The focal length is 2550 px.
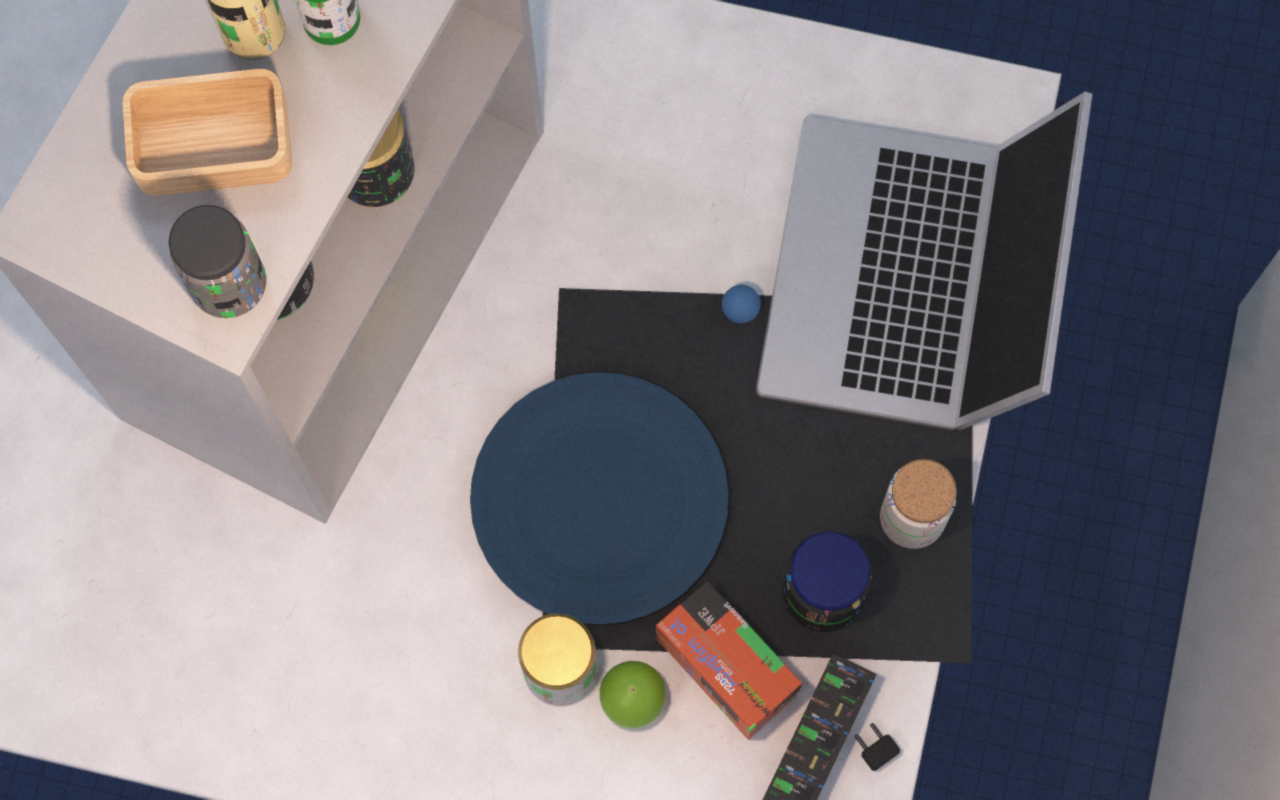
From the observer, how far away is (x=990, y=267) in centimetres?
260.3

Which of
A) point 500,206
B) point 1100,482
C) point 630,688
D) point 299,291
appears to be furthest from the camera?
point 1100,482

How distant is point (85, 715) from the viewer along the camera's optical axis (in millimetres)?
2532

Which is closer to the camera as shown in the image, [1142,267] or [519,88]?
[519,88]

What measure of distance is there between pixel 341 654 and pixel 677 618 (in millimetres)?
344

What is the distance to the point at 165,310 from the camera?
2.07 metres

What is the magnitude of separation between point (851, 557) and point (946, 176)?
45.3cm

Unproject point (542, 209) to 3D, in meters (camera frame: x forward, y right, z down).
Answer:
(2.669, -0.102, -0.199)

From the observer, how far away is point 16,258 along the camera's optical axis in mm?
2082

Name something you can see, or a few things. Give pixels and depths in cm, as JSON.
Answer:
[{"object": "jar", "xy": [918, 503], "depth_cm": 245.4}, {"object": "box", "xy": [727, 659], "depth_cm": 246.5}]

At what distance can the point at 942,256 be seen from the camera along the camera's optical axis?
8.648ft

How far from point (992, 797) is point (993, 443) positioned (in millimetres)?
447

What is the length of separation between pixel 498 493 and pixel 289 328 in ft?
1.09

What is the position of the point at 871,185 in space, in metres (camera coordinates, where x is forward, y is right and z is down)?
(2.658, 0.241, -0.224)

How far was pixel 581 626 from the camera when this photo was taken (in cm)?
243.9

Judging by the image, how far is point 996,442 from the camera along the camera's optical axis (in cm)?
323.6

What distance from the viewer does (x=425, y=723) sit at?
2.53 metres

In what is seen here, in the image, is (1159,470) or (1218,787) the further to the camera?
(1159,470)
